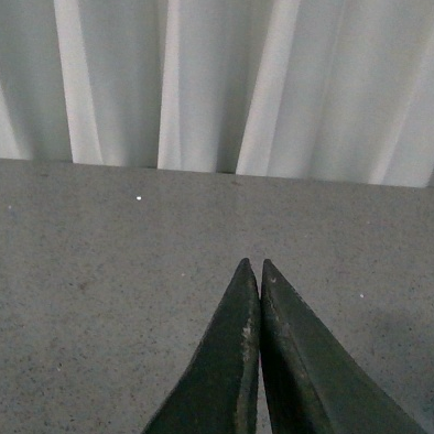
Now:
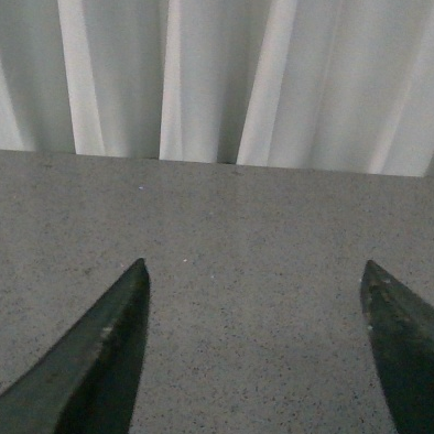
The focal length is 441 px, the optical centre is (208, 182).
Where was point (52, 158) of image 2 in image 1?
[48, 166]
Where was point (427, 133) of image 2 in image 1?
[430, 143]
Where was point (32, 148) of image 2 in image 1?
[28, 156]
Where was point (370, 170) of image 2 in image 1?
[371, 180]
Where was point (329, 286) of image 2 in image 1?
[330, 302]
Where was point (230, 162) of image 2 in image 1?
[229, 172]
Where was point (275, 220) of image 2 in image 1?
[275, 232]
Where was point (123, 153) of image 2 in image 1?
[121, 162]
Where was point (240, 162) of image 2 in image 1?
[240, 172]
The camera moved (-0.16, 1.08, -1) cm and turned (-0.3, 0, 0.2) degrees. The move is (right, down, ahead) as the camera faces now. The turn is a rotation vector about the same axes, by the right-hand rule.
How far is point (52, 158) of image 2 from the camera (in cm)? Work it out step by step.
Match in image 1: (48, 166)
Lens distortion: small
Corrected for the turn = (48, 166) rotated by (0.3, 0, -0.2) degrees = (48, 164)
Parallax in y = 164 - 158 = 6 px, too small to triangulate
Estimated depth: about 68.5 cm
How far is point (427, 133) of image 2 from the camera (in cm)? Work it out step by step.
Match in image 1: (430, 143)
Lens distortion: small
Corrected for the turn = (430, 143) rotated by (0.3, 0, -0.2) degrees = (430, 140)
Parallax in y = 140 - 133 = 7 px, too small to triangulate
Estimated depth: about 61.8 cm
